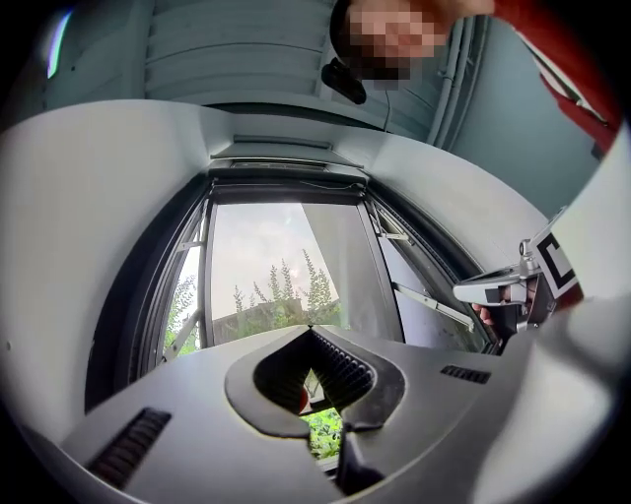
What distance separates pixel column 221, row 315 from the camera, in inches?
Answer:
15.7 in
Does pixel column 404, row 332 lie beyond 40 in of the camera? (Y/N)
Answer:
N
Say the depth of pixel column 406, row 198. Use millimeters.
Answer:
514 mm
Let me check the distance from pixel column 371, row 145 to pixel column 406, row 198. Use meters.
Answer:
0.380 m
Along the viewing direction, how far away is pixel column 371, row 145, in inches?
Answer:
25.7 in
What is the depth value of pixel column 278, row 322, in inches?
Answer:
17.5 in
